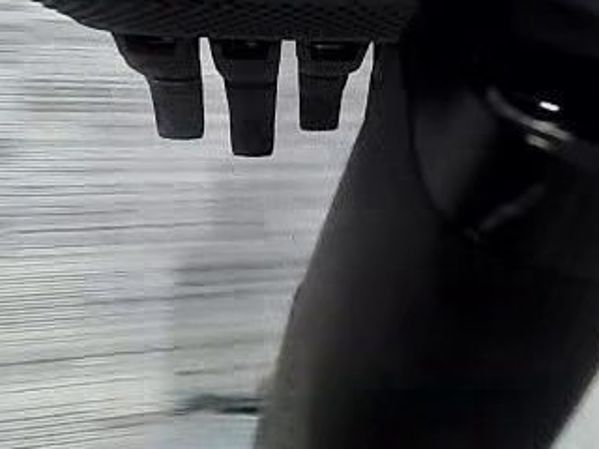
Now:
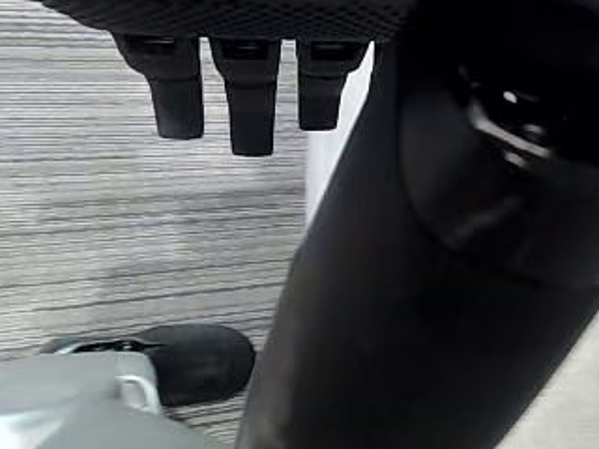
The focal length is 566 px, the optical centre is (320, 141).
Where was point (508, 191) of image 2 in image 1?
on the gripper
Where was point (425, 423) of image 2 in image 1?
on the gripper
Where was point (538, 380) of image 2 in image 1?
on the gripper
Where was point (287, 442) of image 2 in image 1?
on the gripper
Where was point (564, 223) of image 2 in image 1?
on the gripper
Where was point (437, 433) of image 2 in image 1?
on the gripper
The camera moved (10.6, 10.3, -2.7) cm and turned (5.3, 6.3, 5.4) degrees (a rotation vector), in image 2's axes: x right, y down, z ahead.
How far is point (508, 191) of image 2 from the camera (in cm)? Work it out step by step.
Match in image 1: it moves with the camera, so can't triangulate
Estimated depth: about 7.9 cm
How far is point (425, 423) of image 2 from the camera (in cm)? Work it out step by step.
Match in image 1: it moves with the camera, so can't triangulate
Estimated depth: about 9.8 cm
